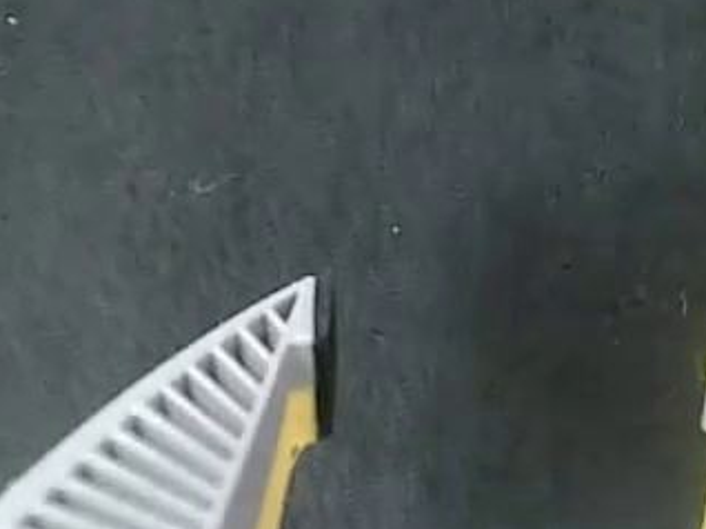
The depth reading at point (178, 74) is 16.9 cm.
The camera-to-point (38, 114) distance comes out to 17.2 cm.
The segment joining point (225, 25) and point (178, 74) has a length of 1.1 cm.
